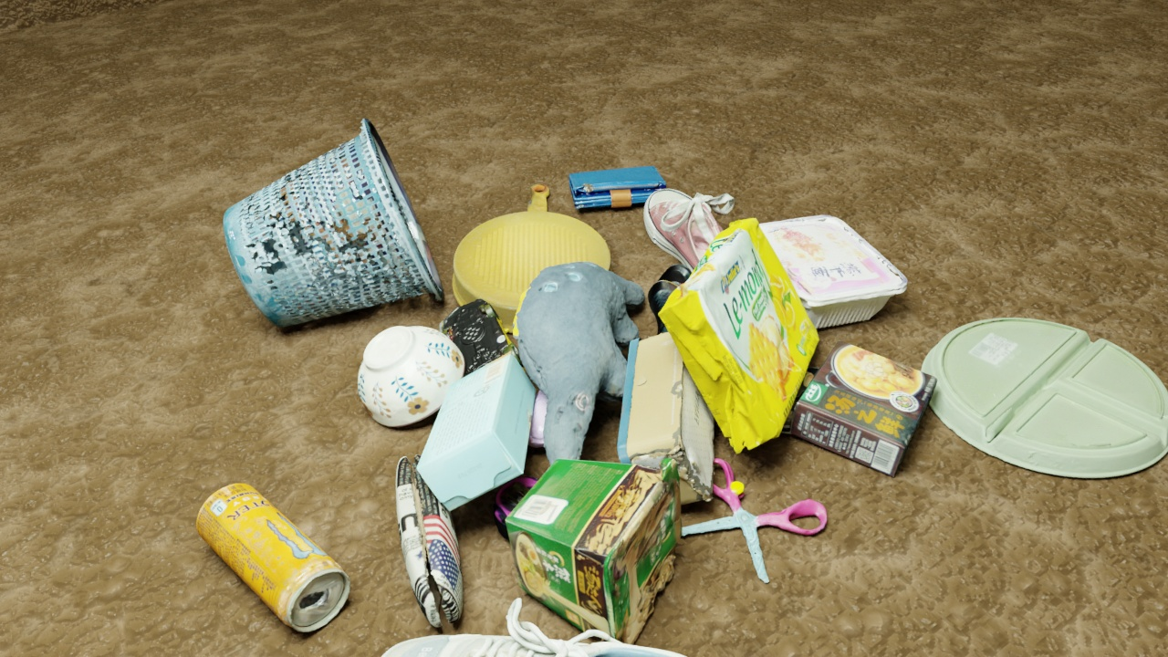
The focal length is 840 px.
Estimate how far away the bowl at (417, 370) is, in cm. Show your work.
Opposite edges: (357, 376), (463, 376)
True size ≈ 10.8 cm
Size in the image = 463 − 357 = 106 px
Distance from the camera = focal length × true size / size in the image = 840 × 10.8 / 106 = 85.6 cm
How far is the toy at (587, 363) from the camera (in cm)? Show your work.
Opposite edges: (602, 267), (550, 464)
True size ≈ 20.5 cm
Size in the image = √((602 − 550)² + (464 − 267)²) = 204 px
Distance from the camera = focal length × true size / size in the image = 840 × 20.5 / 204 = 84.4 cm
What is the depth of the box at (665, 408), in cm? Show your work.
Opposite edges: (634, 340), (709, 500)
True size ≈ 16.4 cm
Size in the image = √((709 − 634)² + (500 − 340)²) = 177 px
Distance from the camera = focal length × true size / size in the image = 840 × 16.4 / 177 = 77.8 cm
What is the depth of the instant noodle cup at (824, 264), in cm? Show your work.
Opposite edges: (811, 216), (868, 320)
True size ≈ 13.9 cm
Size in the image = √((868 − 811)² + (320 − 216)²) = 119 px
Distance from the camera = focal length × true size / size in the image = 840 × 13.9 / 119 = 98.1 cm
